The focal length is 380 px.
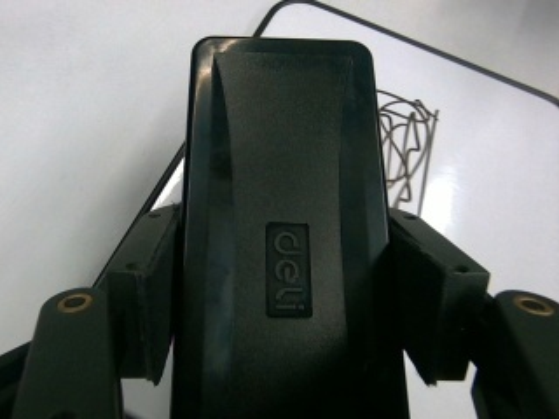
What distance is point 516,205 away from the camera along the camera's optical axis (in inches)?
6.70

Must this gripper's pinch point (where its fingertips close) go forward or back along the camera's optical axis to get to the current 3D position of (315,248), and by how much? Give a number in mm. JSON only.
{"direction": "back", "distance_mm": 34}

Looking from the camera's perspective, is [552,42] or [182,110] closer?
[182,110]

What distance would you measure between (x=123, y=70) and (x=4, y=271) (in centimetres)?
10.1

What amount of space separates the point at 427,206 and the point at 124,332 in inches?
5.28

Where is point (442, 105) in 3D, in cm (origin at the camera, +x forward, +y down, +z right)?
(18.6, -4.9, 7.6)

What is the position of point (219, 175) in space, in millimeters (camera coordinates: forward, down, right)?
(80, -7, -13)

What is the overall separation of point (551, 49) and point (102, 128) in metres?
0.235

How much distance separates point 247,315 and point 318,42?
0.216 feet

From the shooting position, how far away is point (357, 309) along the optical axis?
0.077 meters

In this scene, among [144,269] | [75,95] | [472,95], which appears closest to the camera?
[144,269]

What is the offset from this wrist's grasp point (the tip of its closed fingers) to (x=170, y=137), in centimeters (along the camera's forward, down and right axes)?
(4.8, -3.8, -4.7)

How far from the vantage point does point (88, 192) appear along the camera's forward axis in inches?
5.70

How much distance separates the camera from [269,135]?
0.276 ft

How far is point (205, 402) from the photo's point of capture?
0.225 feet

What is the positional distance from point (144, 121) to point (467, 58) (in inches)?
6.58

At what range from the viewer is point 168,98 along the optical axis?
0.168m

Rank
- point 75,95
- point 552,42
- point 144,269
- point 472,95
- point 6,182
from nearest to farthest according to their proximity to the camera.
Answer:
1. point 144,269
2. point 6,182
3. point 75,95
4. point 472,95
5. point 552,42

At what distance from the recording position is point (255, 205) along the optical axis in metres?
0.080

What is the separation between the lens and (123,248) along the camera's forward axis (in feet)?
0.229

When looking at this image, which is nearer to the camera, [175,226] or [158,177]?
[175,226]

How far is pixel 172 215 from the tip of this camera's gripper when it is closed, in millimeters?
38

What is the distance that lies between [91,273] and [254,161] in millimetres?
88

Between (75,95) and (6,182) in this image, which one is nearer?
(6,182)

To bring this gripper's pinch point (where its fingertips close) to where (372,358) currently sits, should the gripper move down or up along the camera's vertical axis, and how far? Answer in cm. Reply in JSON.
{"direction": "down", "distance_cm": 2.3}

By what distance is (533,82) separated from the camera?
20.5cm

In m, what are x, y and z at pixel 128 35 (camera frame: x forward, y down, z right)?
(0.179, -0.086, -0.075)
